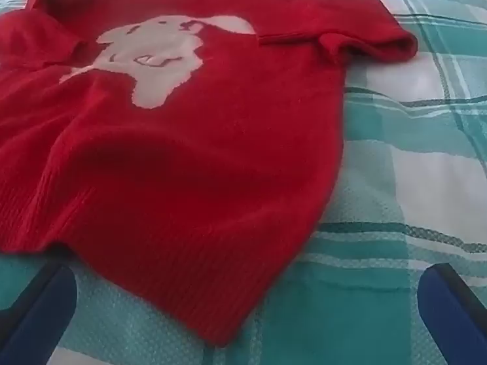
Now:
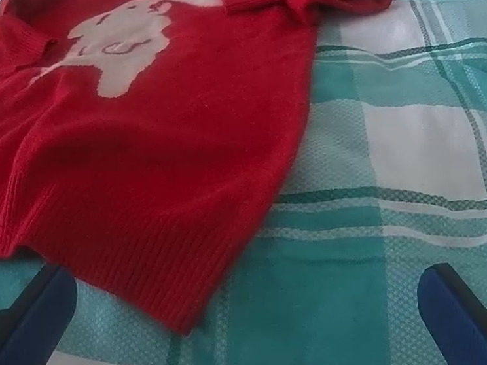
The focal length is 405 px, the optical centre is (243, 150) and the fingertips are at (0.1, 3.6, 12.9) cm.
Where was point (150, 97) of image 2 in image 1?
[186, 114]
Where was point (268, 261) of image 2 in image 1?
[303, 284]
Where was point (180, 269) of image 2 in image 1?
[221, 284]
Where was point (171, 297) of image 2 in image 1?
[211, 311]
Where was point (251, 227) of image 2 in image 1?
[290, 252]
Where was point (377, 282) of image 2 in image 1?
[402, 310]
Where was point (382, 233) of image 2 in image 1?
[408, 266]
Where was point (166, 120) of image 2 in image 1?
[203, 139]
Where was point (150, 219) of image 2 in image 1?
[192, 233]
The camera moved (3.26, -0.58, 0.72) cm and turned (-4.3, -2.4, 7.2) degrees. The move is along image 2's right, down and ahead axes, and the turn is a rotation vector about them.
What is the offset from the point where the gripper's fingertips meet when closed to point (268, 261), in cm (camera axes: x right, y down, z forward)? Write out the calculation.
Match in image 1: (303, 284)
Lens distortion: small
Corrected for the turn = (303, 284) rotated by (4.3, 2.4, -7.2) degrees = (333, 243)
Shift in x = 333 - 268 = 65 px
Pixels from centre = 333 - 243 = 90 px
Depth = (focal length * move right - pixels from centre * move ahead) / shift = (405 * 3.26 - 90 * 0.72) / 65 = (1320.3 - 64.8) / 65 = 1255.5 / 65 = 19.3 cm
Right of the camera = (x - centre x) * depth / focal length = (268 - 243) * 19.3 / 405 = 1.2 cm
Down from the camera = (y - centre y) * depth / focal length = (261 - 150) * 19.3 / 405 = 5.3 cm
From the fingertips = (right, down, depth) - fingertips = (1.2, 5.3, 19.3) - (0.1, 3.6, 12.9) = (1.1, 1.7, 6.4) cm
Between the fingers? no
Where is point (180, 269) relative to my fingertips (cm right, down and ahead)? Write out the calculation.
Match in image 1: (221, 284)
Lens distortion: small
Corrected for the turn = (221, 284) rotated by (4.3, 2.4, -7.2) degrees = (253, 252)
Shift in x = 253 - 180 = 73 px
Pixels from centre = 253 - 243 = 10 px
Depth = (focal length * move right - pixels from centre * move ahead) / shift = (405 * 3.26 - 10 * 0.72) / 73 = (1320.3 - 7.2) / 73 = 1313.1 / 73 = 18.0 cm
Right of the camera ~ -2.9 cm
Down from the camera ~ 5.5 cm
From the fingertips = (right, down, depth) - fingertips = (-2.9, 5.5, 18.0) - (0.1, 3.6, 12.9) = (-3.0, 1.9, 5.1) cm
Between the fingers? no
